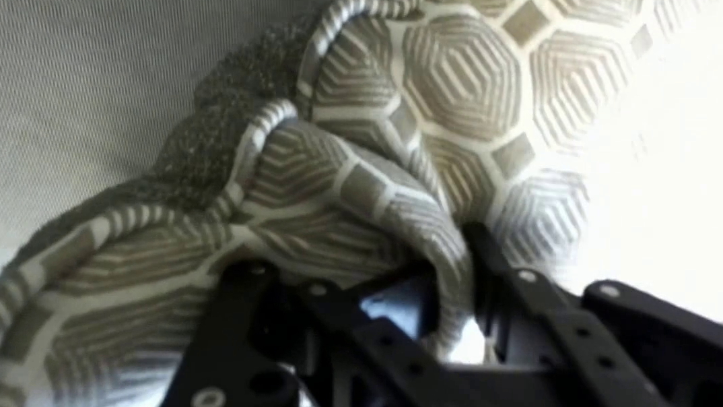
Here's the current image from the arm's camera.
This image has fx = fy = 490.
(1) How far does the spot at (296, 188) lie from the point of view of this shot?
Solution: about 133 millimeters
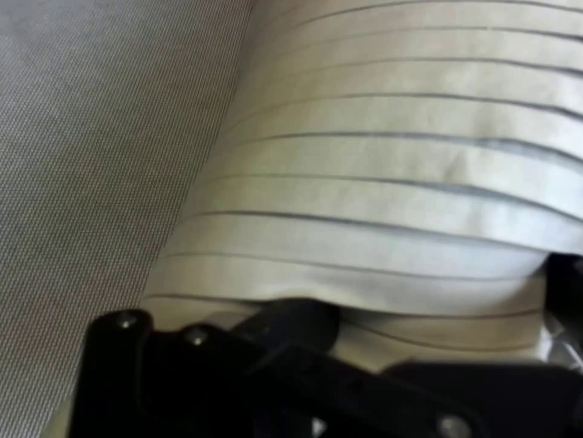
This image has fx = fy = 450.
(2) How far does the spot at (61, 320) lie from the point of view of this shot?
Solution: about 188 millimeters
